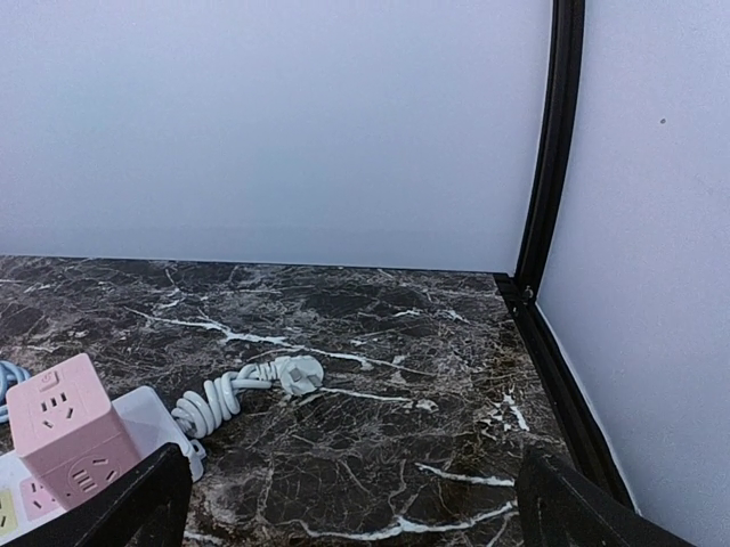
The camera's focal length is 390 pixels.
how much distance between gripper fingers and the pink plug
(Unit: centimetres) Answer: Around 14.7 cm
